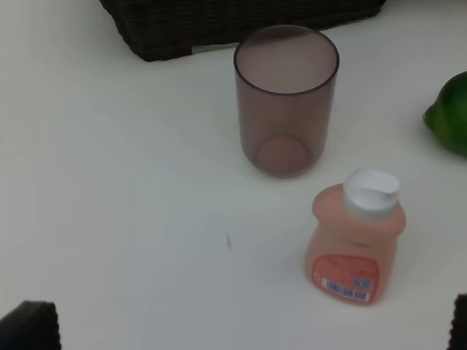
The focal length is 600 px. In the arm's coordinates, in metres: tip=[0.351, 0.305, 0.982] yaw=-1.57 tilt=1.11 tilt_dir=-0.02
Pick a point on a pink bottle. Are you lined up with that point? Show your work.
Pink bottle: at (356, 241)
Where the gripper would land if lowered straight down: below the picture
Offset right in the picture ≈ 0.069 m
Offset up in the picture ≈ 0.127 m
Picture right, in the arm's axes = (cos(yaw), sin(yaw)) = (cos(-1.57), sin(-1.57)) = (0.001, -1.000)
Picture up, in the arm's axes = (-sin(yaw), cos(yaw)) = (1.000, 0.001)
Move = offset right * picture right + offset up * picture up = 0.069 * (0.001, -1.000) + 0.127 * (1.000, 0.001) = (0.127, -0.069) m
Goal = tip + move = (0.351, 0.305) + (0.127, -0.069) = (0.478, 0.236) m
Length of the move = sqrt(0.127^2 + (-0.069)^2) = 0.145 m
Lined up (within 0.02 m)? 0.145 >= 0.02, so no
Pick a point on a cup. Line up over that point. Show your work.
Cup: at (286, 98)
Where the gripper would land if lowered straight down: below the picture
Offset right in the picture ≈ 0.034 m
Offset up in the picture ≈ 0.219 m
Picture right, in the arm's axes = (cos(yaw), sin(yaw)) = (cos(-1.57), sin(-1.57)) = (0.001, -1.000)
Picture up, in the arm's axes = (-sin(yaw), cos(yaw)) = (1.000, 0.001)
Move = offset right * picture right + offset up * picture up = 0.034 * (0.001, -1.000) + 0.219 * (1.000, 0.001) = (0.219, -0.034) m
Goal = tip + move = (0.351, 0.305) + (0.219, -0.034) = (0.570, 0.271) m
Length of the move = sqrt(0.219^2 + (-0.034)^2) = 0.222 m
Already lined up (within 0.02 m)? 0.222 >= 0.02, so no
